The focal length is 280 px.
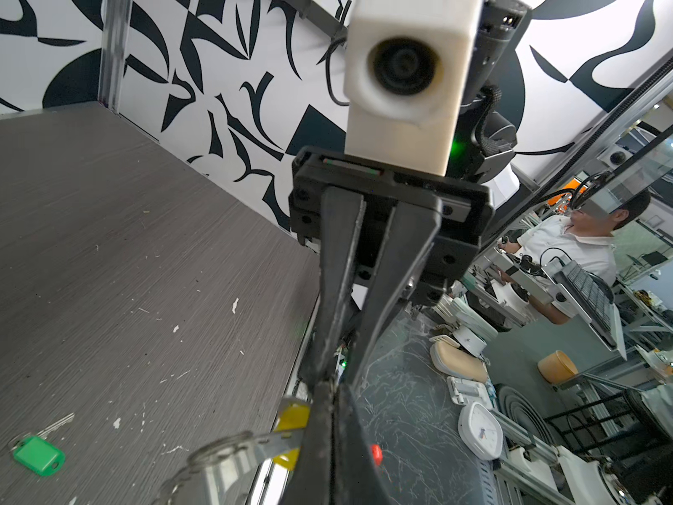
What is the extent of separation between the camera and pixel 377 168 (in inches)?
5.53

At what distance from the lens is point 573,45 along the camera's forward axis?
1.749 feet

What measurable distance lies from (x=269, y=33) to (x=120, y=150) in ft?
1.393

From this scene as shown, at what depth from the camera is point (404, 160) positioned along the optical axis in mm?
136

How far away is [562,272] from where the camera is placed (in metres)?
0.573

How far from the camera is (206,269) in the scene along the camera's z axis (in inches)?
22.44

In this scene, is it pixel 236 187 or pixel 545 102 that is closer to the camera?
pixel 545 102

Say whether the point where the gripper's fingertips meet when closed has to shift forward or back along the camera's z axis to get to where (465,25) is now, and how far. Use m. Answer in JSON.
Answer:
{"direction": "back", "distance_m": 0.032}

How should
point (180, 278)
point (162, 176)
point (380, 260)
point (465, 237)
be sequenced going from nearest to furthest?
point (380, 260), point (465, 237), point (180, 278), point (162, 176)

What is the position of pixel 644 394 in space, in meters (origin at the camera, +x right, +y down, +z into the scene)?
(2.050, 0.890, 1.952)

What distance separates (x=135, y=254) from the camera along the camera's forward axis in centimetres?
50.5

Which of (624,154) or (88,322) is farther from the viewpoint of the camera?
(624,154)

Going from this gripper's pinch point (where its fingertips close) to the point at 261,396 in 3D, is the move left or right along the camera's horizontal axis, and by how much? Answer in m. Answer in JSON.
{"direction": "left", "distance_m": 0.124}

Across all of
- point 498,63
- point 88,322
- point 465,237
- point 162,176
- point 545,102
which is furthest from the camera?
point 162,176

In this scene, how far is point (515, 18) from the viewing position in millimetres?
139

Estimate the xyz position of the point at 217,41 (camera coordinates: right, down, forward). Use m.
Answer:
(-0.279, -0.461, 0.634)

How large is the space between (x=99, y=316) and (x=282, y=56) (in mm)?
594

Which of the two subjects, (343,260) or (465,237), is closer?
(343,260)

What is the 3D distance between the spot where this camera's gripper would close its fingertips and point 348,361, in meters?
0.015

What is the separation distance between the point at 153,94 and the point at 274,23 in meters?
0.380

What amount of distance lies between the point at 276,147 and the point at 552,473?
3.470 ft

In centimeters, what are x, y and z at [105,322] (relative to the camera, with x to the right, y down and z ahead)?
(-34.4, 9.6, 41.6)

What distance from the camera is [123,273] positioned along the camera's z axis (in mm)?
472

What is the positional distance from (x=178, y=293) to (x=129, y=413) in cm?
18.7

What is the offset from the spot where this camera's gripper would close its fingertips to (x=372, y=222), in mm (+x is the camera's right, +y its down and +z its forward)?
(20, -61, 44)

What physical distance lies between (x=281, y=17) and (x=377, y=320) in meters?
0.704

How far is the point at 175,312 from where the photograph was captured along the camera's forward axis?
1.586ft
